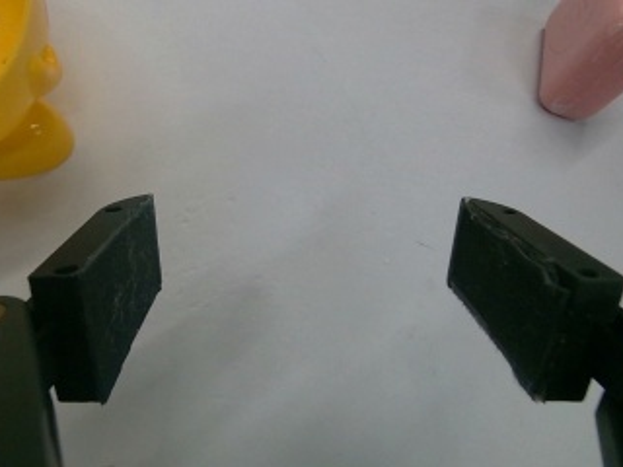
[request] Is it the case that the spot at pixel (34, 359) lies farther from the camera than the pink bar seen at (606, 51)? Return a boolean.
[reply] false
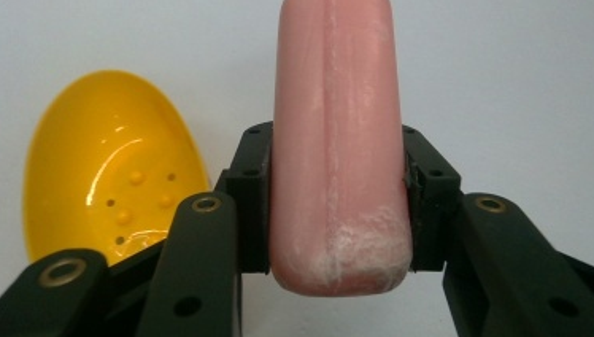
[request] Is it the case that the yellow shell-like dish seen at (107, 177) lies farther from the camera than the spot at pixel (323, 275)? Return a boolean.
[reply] true
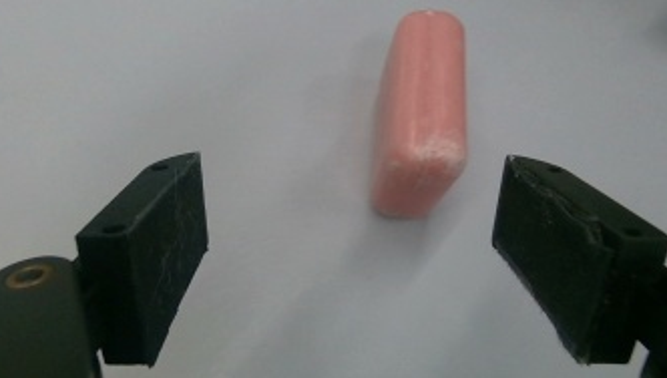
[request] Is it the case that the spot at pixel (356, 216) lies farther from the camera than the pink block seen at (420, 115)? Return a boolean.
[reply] true
